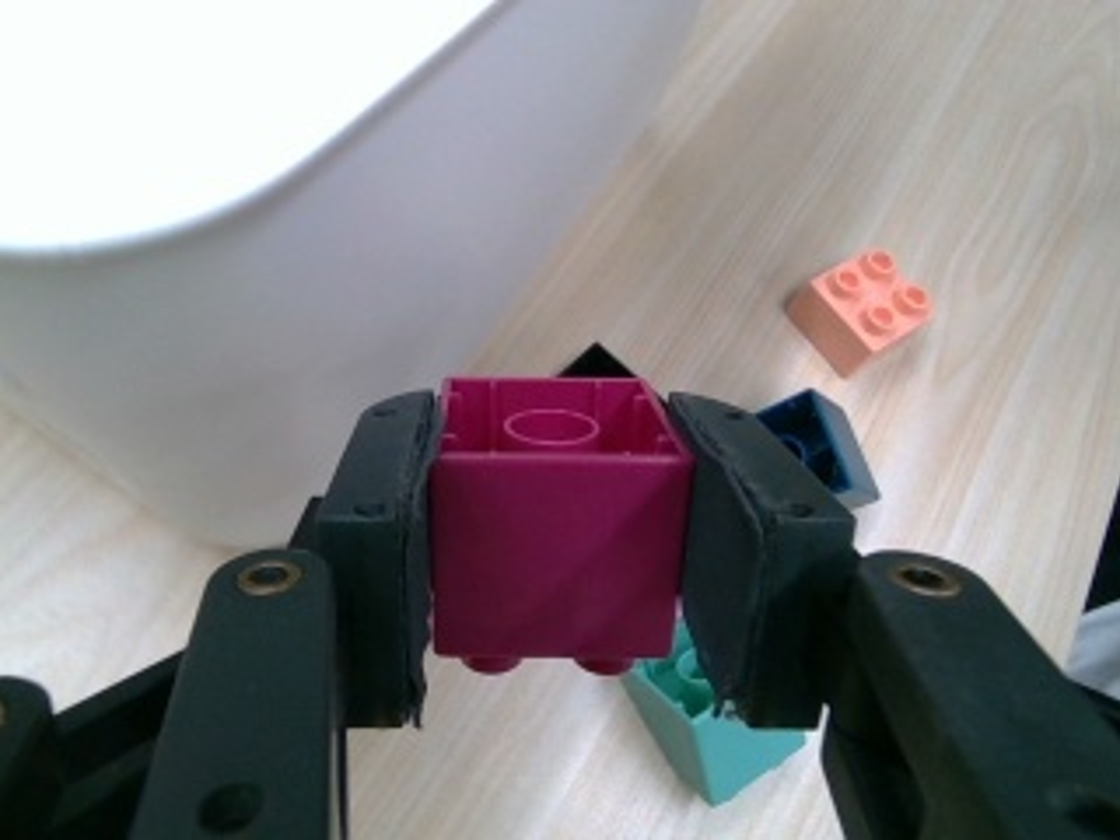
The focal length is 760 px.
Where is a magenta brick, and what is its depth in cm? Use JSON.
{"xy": [558, 481], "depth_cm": 8.6}
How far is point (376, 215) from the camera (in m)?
0.117
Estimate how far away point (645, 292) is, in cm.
26.9
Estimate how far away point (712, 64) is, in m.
0.324
